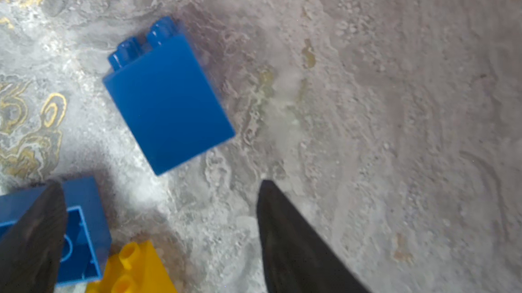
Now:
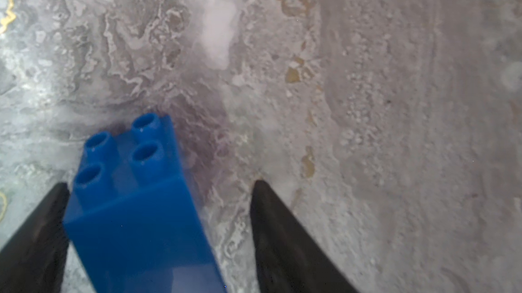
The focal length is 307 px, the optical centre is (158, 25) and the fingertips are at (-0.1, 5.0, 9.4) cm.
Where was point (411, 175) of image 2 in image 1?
[412, 60]
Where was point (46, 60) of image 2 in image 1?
out of view
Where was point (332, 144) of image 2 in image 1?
[328, 35]
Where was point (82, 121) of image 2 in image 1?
[116, 32]
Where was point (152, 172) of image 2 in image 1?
[162, 36]
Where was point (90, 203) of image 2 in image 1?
[118, 63]
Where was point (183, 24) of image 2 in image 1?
out of view
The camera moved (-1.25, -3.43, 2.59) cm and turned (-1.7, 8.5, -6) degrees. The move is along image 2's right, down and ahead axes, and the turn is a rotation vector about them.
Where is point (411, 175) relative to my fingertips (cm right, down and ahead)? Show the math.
In image 1: (412, 60)
Lens distortion: small
With the camera's turn undone = (412, 60) rotated by (1.7, -8.5, 6) degrees = (339, 69)
Parallax in y = 69 − 175 = -106 px
Pixels from centre = 69 − 25 = 44 px
Depth = (focal length × move down − pixels from centre × move ahead) ÷ parallax = (307 × (-3.43) − 44 × 2.59) ÷ (-106) = (-1053.01 − 113.96) ÷ (-106) = -1166.97 ÷ (-106) = 11.0 cm
Right of the camera ≈ 9.1 cm
Down from the camera ≈ 5.0 cm
From the fingertips = (right, down, depth) − fingertips = (9.1, 5.0, 11.0) − (-0.1, 5.0, 9.4) = (9.2, 0.0, 1.6) cm
Between the fingers? no
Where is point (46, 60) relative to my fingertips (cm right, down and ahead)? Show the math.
In image 1: out of view, so can't triangulate
Estimated depth ≈ 9.9 cm
Right of the camera = (x − centre x) × depth ÷ focal length = (46 − 158) × 9.9 ÷ 307 = -3.6 cm
Down from the camera = (y − centre y) × depth ÷ focal length = (60 − 25) × 9.9 ÷ 307 = 1.1 cm
From the fingertips = (right, down, depth) − fingertips = (-3.6, 1.1, 9.9) − (-0.1, 5.0, 9.4) = (-3.5, -3.9, 0.5) cm
Between the fingers? no
